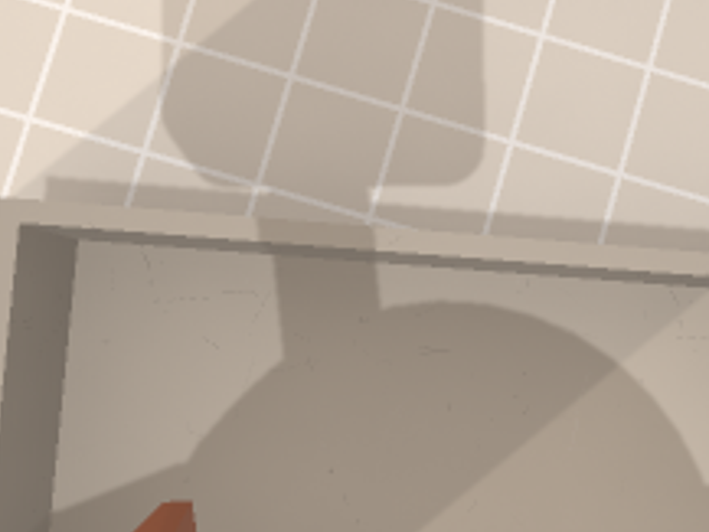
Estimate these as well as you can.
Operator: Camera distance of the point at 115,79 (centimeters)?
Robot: ~15.5 centimeters
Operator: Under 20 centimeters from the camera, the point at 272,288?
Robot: yep
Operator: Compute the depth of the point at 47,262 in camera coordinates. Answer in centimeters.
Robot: ~13.9 centimeters
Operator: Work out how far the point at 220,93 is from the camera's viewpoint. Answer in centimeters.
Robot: ~15.3 centimeters
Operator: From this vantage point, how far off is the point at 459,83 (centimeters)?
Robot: ~15.0 centimeters
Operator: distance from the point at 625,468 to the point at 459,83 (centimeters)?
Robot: ~7.0 centimeters
